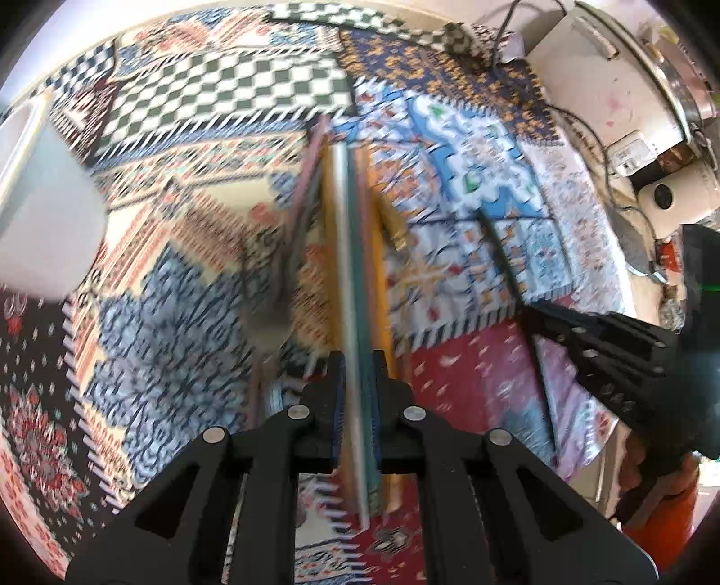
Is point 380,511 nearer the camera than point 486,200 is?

Yes

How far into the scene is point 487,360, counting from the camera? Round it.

6 inches

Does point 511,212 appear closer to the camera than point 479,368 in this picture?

No

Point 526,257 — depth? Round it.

8 inches

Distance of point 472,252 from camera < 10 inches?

Yes

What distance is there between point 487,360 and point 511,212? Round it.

5 inches

